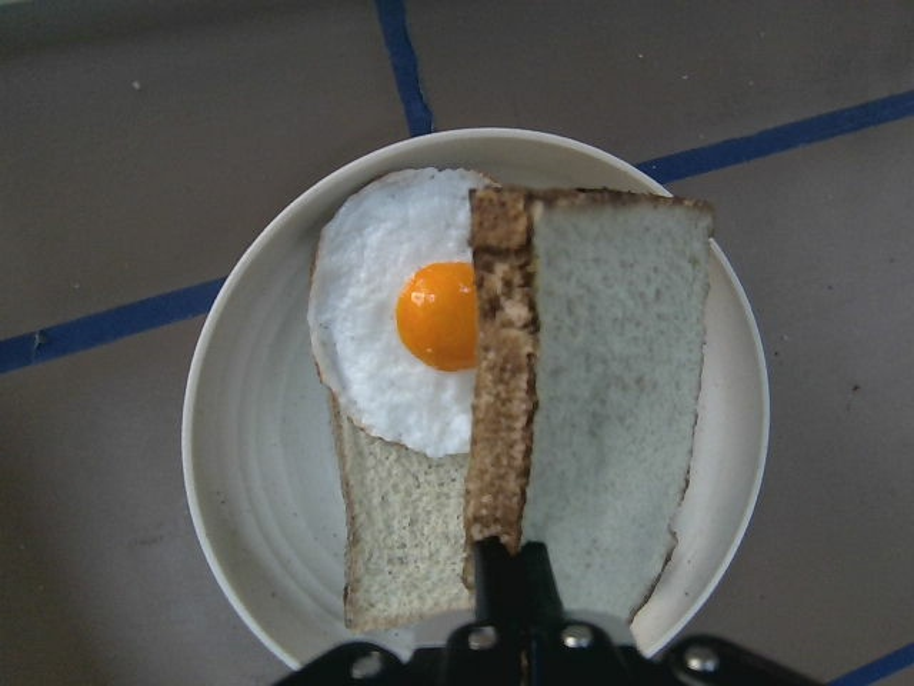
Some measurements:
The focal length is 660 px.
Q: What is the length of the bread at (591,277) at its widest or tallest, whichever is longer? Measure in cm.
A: 9.9 cm
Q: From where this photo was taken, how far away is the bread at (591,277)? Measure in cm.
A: 14.8 cm
